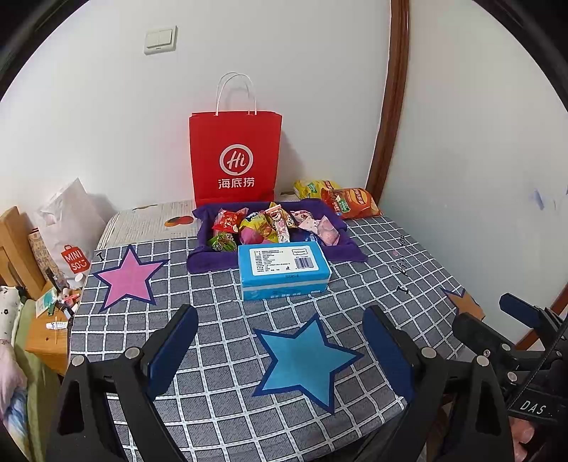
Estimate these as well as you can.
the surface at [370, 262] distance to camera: 48.1 cm
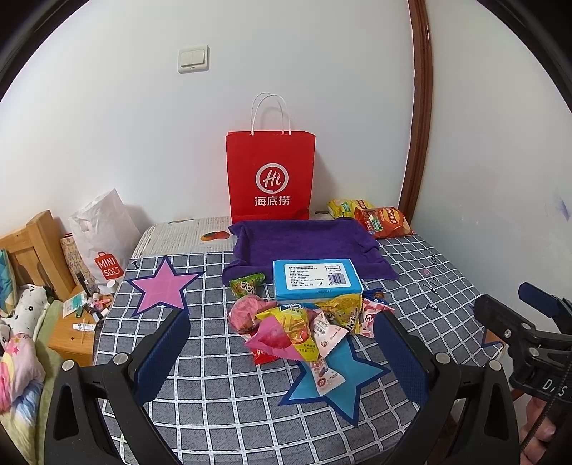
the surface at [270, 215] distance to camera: 61.0 cm
